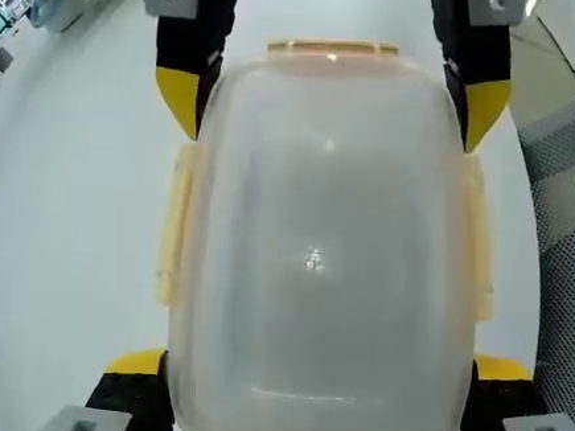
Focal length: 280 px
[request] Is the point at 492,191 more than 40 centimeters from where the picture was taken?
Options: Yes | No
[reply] No
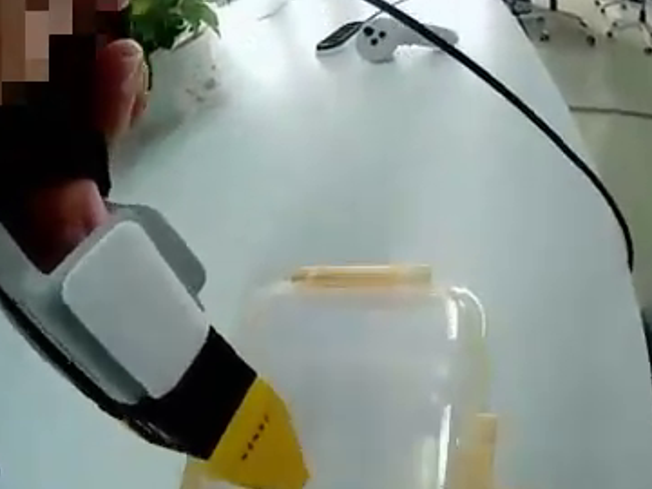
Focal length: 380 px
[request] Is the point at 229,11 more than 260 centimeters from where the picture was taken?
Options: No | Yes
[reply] No
